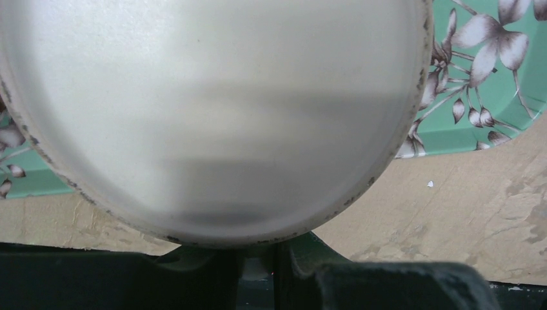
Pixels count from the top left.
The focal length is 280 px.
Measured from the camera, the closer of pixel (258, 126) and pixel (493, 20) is pixel (258, 126).
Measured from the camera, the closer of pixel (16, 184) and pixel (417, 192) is pixel (16, 184).
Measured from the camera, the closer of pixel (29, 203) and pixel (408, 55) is pixel (408, 55).
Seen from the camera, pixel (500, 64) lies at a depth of 18.8 centimetres.
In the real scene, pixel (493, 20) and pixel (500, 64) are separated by 3.1 centimetres, point to point.
